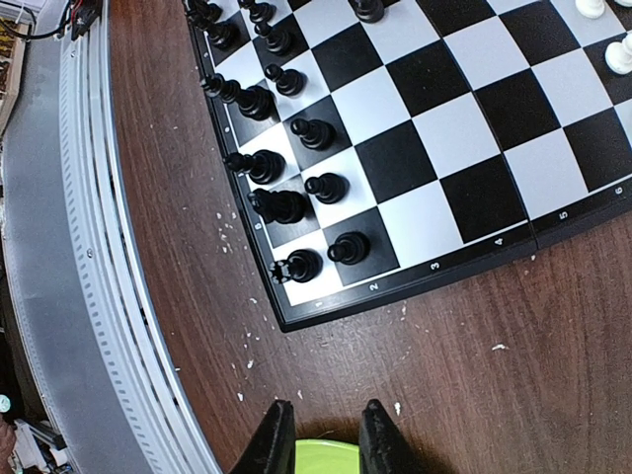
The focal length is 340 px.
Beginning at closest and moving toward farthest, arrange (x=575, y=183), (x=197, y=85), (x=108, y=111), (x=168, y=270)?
(x=575, y=183), (x=197, y=85), (x=168, y=270), (x=108, y=111)

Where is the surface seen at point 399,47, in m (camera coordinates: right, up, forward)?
(0.039, 0.093, 0.146)

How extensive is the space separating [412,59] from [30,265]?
604 mm

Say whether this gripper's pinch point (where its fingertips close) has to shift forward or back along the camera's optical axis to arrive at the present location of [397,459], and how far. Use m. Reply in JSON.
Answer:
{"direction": "back", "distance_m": 0.032}

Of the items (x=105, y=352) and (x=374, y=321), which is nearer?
(x=374, y=321)

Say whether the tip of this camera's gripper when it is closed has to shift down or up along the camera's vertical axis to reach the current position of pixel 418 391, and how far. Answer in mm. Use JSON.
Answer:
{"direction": "down", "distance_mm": 34}

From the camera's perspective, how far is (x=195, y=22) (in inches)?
7.32

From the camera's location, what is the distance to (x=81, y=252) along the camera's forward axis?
309 millimetres

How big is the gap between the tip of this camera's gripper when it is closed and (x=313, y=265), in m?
0.09

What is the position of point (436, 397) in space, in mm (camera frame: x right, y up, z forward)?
(65, -91, 165)

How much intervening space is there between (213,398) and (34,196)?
1.408 ft

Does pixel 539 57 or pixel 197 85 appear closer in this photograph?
pixel 539 57

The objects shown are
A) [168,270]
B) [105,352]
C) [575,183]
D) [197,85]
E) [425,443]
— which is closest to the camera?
[575,183]

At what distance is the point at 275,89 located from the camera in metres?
0.18

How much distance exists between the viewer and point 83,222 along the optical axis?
0.30 m

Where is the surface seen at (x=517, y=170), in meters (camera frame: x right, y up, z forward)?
(0.087, 0.028, 0.129)

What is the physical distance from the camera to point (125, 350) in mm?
283

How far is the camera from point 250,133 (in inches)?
7.29

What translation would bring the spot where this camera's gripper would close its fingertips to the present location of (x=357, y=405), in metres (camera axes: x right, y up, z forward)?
(0.021, -0.050, 0.094)

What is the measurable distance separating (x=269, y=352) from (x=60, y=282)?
335mm

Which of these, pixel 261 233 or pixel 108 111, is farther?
pixel 108 111

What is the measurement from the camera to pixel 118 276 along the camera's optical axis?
0.919 ft

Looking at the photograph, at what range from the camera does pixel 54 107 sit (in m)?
0.34

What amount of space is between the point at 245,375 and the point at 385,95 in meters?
0.20

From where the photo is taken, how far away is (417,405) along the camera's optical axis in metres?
0.17

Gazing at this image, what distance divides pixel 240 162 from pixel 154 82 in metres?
0.17

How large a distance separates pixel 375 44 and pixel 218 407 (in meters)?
0.27
